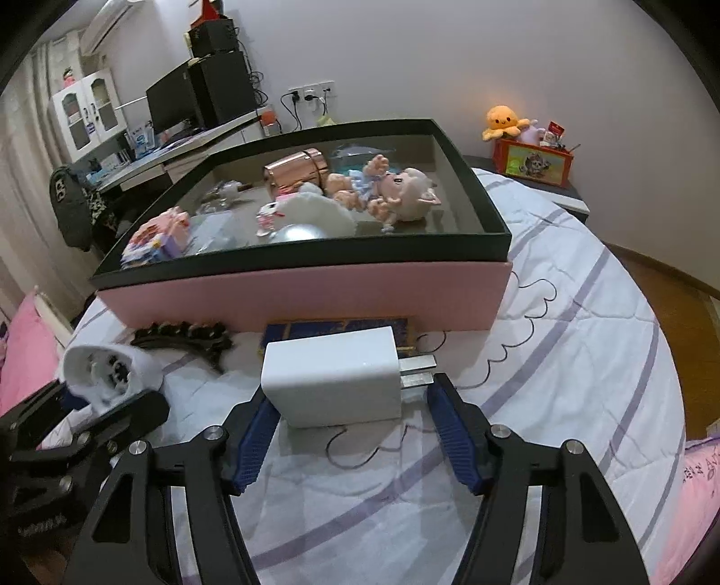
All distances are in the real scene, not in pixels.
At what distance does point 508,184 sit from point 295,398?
27.6 cm

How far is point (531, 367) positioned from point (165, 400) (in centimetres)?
17.7

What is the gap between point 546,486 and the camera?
0.186 feet

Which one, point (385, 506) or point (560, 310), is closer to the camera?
point (385, 506)

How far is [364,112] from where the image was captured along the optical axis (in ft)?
3.520

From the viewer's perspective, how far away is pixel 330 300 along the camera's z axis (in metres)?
0.129

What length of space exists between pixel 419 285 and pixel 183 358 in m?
0.148

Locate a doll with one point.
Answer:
(396,189)

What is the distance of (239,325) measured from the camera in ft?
0.504

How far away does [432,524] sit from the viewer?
81 mm

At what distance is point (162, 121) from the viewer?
3.621 feet

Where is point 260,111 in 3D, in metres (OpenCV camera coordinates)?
(-0.470, -0.990, 1.074)

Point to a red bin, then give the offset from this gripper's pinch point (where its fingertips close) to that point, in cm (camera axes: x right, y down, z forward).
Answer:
[533, 162], offset (70.6, -61.3, 68.3)

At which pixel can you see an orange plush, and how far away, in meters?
[504,119], 0.766 meters

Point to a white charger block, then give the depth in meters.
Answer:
(333, 383), 0.092 meters

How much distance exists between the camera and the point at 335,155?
0.257m

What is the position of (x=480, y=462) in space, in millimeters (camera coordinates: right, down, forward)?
(36, 43, 64)

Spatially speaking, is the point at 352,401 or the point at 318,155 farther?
the point at 318,155

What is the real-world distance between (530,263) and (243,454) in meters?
0.190

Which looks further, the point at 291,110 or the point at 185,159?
the point at 291,110

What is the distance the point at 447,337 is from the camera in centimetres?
13.7
